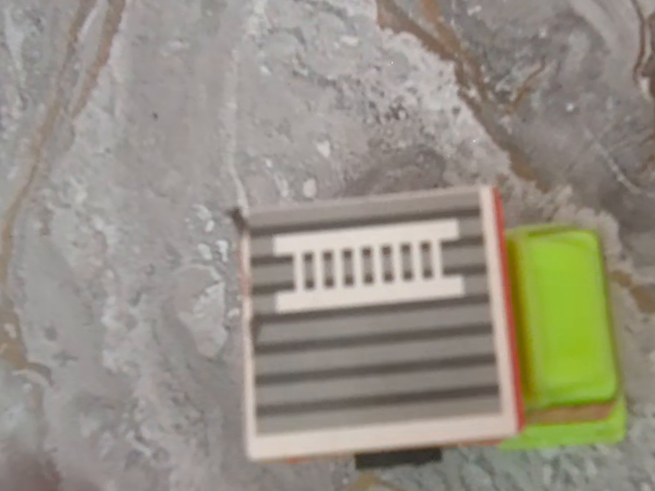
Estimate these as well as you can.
Q1. What's the minimum gripper opening that fits around the brown-green truck @ [377, 321]?
a) 1.0 cm b) 2.6 cm c) 4.3 cm d) 1.6 cm
A1. b

Q2. The brown-green truck @ [377, 321] length?
a) 4.3 cm b) 6.8 cm c) 17.6 cm d) 11.0 cm
A2. a

